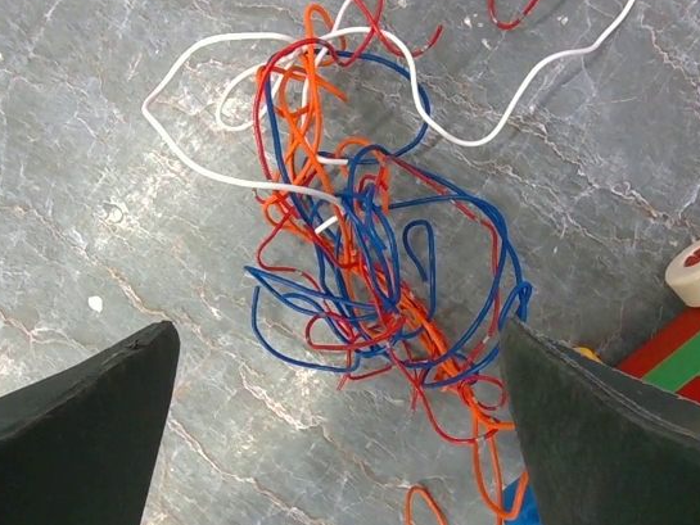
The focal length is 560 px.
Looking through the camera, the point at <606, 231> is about 21.5 cm away.
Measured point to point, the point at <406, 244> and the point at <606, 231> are 7.7 cm apart.
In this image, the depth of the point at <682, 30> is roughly 20.3 cm.
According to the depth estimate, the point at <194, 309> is 23.9 cm from the camera.
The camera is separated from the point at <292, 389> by 23.9 cm.
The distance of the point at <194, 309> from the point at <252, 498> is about 9.0 cm.
